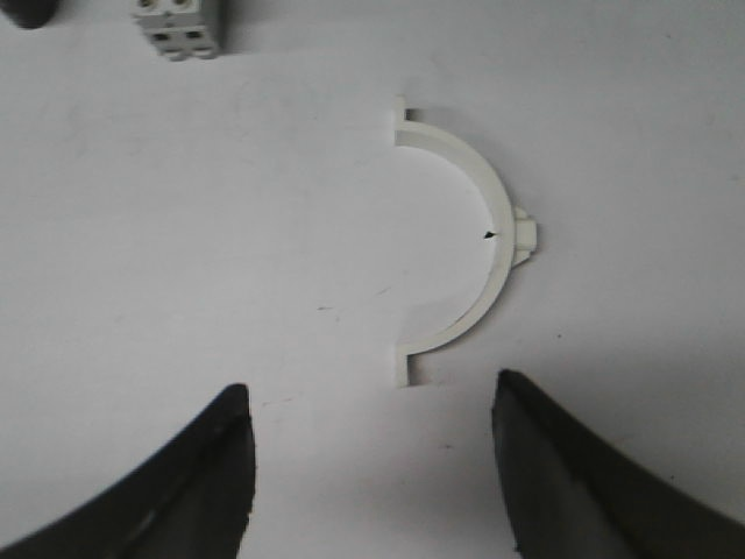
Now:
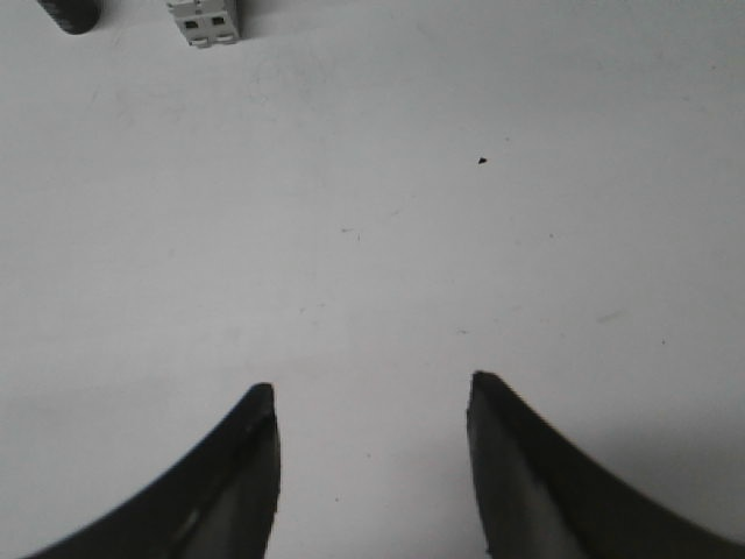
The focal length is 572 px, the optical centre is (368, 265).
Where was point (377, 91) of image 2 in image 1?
[376, 136]
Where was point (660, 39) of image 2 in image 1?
[714, 102]
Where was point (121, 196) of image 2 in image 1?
[69, 237]
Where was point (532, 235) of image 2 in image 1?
[537, 332]
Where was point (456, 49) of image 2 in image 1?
[474, 92]
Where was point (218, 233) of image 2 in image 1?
[178, 293]
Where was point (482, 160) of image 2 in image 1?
[489, 234]
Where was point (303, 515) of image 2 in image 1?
out of view
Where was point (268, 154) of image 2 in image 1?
[243, 201]
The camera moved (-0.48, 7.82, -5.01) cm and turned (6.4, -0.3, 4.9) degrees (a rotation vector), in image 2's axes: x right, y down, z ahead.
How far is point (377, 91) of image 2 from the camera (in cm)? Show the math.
Same point in image 1: (376, 136)
Lens distortion: small
Without the rotation = (376, 136) rotated by (-6.4, 0.3, -4.9) degrees = (371, 201)
Parallax in y = 201 - 91 = 110 px
Pixels from centre = 201 - 265 = -64 px
Depth = (focal length × move down - pixels from centre × move ahead) / parallax = (572 × 7.82 - (-64) × (-5.01)) / 110 = (4473.04 - 320.64) / 110 = 4152.4 / 110 = 37.7 cm
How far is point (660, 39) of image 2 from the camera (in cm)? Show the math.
Same point in image 1: (714, 102)
Lens distortion: small
Without the rotation = (714, 102) rotated by (-6.4, 0.3, -4.9) degrees = (696, 141)
Parallax in y = 141 - 39 = 102 px
Pixels from centre = 141 - 265 = -124 px
Depth = (focal length × move down - pixels from centre × move ahead) / parallax = (572 × 7.82 - (-124) × (-5.01)) / 102 = (4473.04 - 621.24) / 102 = 3851.8 / 102 = 37.8 cm
